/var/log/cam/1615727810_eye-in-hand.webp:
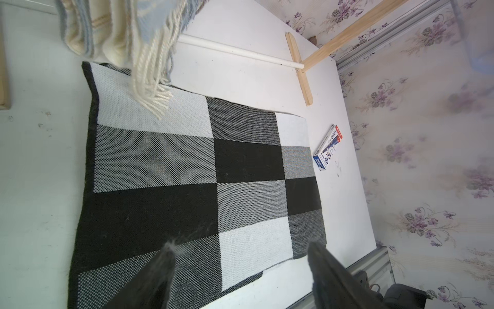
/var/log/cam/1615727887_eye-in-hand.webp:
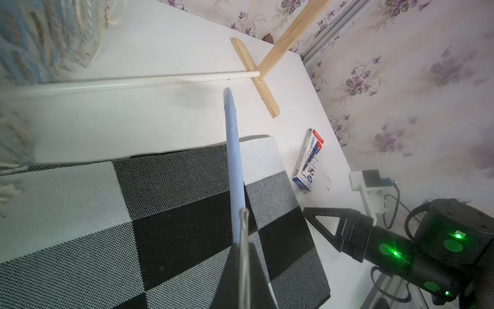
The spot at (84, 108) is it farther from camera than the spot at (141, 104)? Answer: no
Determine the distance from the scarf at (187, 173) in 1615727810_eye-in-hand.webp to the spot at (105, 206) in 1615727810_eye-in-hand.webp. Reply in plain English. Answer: Measured in 3D, the distance from the scarf at (187, 173) in 1615727810_eye-in-hand.webp to the spot at (105, 206) in 1615727810_eye-in-hand.webp is 4 inches.
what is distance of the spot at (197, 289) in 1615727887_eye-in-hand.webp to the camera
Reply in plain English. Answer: The camera sees the spot at (197, 289) in 1615727887_eye-in-hand.webp at a depth of 8 inches.
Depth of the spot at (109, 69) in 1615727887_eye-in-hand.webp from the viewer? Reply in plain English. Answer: From the lens, the spot at (109, 69) in 1615727887_eye-in-hand.webp is about 10 inches away.
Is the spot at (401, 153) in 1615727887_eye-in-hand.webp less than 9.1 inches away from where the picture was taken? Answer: no
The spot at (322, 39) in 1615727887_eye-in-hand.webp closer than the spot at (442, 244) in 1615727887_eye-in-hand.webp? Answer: no
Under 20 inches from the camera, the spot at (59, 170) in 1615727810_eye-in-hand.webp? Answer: yes
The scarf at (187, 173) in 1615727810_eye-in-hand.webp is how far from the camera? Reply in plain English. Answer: The distance from the camera to the scarf at (187, 173) in 1615727810_eye-in-hand.webp is 10 inches.
